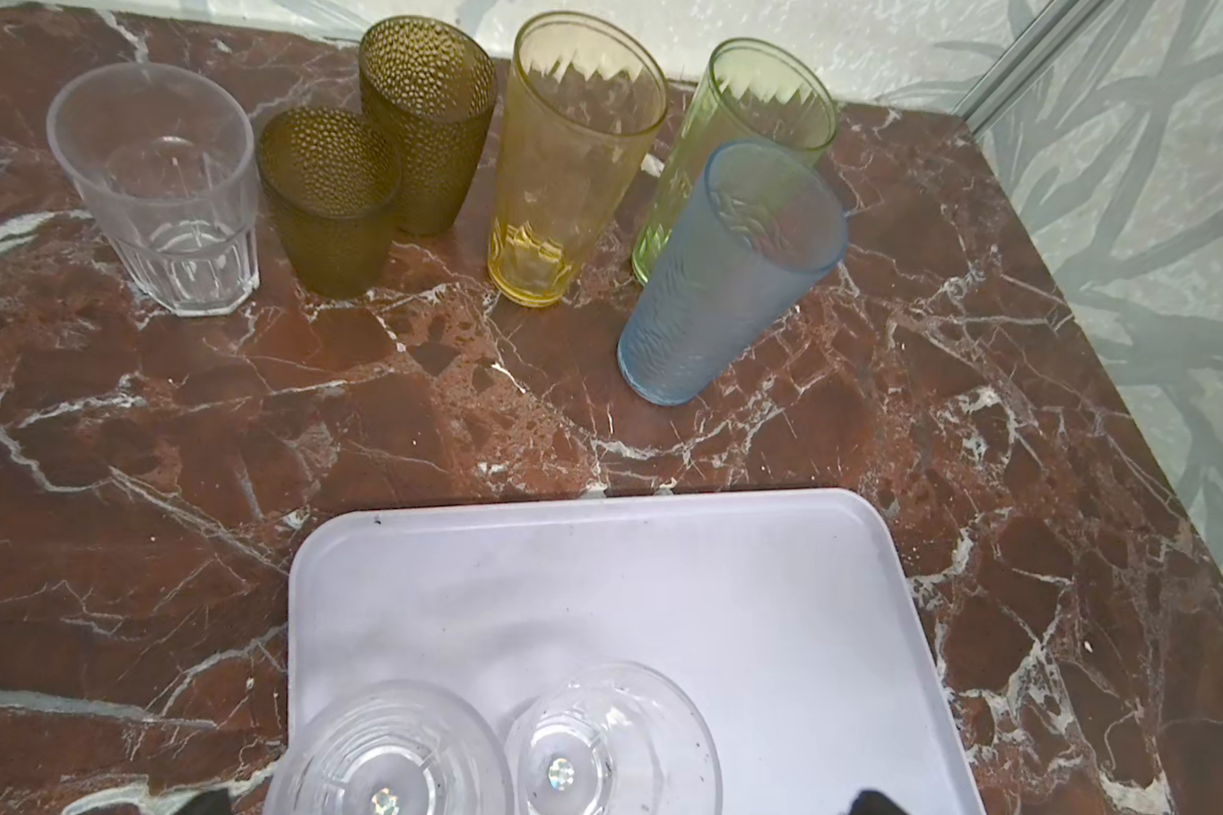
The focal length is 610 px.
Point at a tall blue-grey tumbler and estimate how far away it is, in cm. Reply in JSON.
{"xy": [762, 232], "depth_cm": 31.2}
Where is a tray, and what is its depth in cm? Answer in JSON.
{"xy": [750, 591], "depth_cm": 38.2}
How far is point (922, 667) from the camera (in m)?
0.389
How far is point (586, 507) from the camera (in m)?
0.363
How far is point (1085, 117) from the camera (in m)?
0.623
